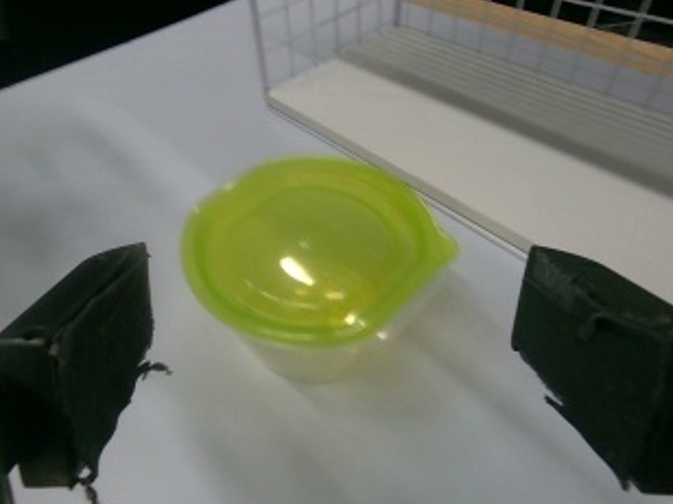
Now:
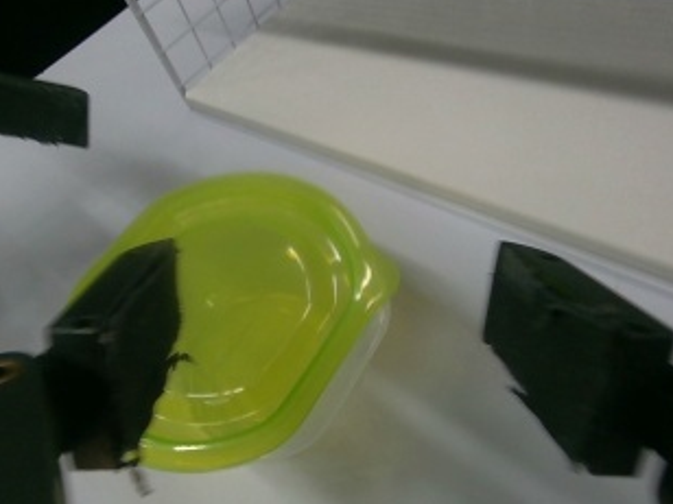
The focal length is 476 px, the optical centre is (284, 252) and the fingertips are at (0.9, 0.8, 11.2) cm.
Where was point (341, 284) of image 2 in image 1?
[411, 253]
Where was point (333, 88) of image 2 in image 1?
[398, 118]
